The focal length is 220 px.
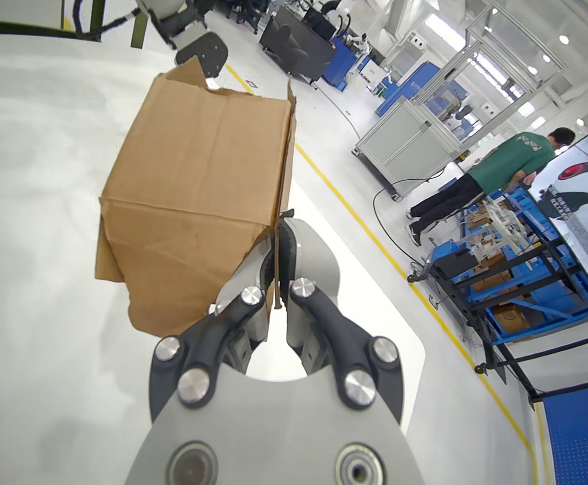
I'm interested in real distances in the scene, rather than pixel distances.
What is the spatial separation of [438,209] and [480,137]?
966 millimetres

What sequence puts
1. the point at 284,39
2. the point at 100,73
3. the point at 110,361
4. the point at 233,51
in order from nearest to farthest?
the point at 110,361 → the point at 100,73 → the point at 233,51 → the point at 284,39

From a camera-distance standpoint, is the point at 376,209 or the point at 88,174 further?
the point at 376,209

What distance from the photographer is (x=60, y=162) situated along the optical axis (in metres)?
0.280

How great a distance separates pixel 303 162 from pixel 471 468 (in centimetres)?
258.1

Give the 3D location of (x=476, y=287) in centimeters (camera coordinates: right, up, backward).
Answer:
(200.3, -50.3, -245.8)

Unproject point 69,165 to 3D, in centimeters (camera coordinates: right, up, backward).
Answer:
(-31.7, 10.9, -28.5)

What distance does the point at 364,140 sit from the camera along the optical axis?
3072 mm

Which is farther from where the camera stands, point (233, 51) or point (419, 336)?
point (233, 51)

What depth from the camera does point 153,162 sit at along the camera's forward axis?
103mm

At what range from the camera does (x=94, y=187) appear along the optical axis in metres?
0.293

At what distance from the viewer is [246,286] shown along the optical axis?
8.8 cm

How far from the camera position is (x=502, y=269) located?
6.273 feet

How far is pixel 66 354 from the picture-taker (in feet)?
0.658

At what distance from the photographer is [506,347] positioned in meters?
2.491

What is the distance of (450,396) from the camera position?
154.4cm

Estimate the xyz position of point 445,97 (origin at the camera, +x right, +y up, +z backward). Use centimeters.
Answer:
(190.4, 181.1, -269.8)

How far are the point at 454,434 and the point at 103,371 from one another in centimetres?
199.9

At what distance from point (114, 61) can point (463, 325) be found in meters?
3.055

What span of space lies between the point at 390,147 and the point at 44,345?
3.397 m

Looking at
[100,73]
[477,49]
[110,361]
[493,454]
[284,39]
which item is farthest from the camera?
[284,39]

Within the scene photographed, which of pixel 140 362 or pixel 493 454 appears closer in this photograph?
pixel 140 362

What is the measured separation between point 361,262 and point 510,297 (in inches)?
56.75
